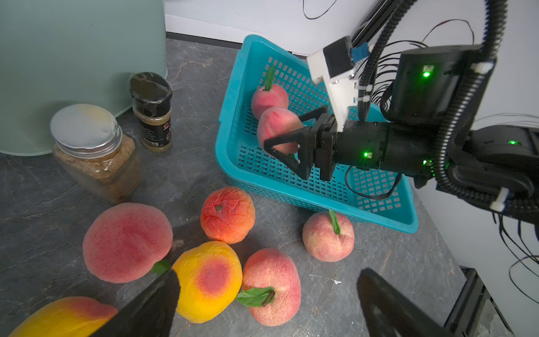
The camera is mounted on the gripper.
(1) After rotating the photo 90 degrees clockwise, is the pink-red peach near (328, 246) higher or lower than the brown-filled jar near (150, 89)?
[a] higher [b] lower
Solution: b
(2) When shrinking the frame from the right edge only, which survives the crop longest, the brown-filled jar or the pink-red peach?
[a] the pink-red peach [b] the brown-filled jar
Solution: b
